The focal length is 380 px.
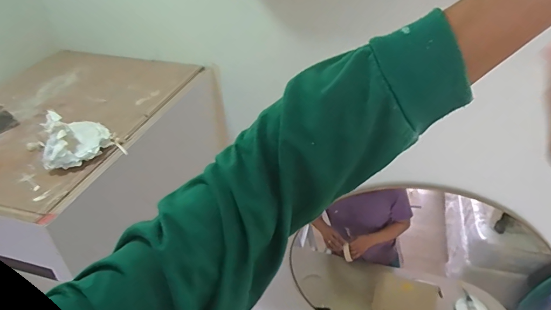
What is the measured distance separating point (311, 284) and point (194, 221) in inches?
71.83

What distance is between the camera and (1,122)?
821mm

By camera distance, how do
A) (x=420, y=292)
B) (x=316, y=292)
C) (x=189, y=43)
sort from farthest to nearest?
(x=316, y=292), (x=420, y=292), (x=189, y=43)

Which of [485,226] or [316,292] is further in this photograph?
[485,226]

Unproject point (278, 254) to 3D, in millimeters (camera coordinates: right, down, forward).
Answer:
(2, 83, 319)

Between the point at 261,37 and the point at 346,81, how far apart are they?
38.00 inches

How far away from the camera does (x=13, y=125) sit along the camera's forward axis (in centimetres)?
82.6

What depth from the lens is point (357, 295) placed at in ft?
6.261

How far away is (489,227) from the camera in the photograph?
2556 mm

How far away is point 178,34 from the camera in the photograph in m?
1.067

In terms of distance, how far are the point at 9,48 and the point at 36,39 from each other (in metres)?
0.064

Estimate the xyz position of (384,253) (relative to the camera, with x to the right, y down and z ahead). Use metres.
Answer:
(0.585, 0.528, 2.056)

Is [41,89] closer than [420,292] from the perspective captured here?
Yes

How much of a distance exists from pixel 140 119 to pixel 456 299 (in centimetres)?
180.1

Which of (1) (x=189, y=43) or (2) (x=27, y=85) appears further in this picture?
(1) (x=189, y=43)

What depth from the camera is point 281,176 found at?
0.930 ft

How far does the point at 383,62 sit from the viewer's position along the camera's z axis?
261 millimetres

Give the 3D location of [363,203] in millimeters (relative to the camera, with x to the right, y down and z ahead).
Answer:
(416, 232, 1822)

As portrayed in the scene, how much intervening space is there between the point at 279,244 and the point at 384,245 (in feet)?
6.068

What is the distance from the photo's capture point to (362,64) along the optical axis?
0.865 ft

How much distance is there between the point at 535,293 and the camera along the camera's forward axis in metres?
2.187

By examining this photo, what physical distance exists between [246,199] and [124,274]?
0.298 ft

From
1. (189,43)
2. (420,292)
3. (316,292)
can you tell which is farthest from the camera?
(316,292)
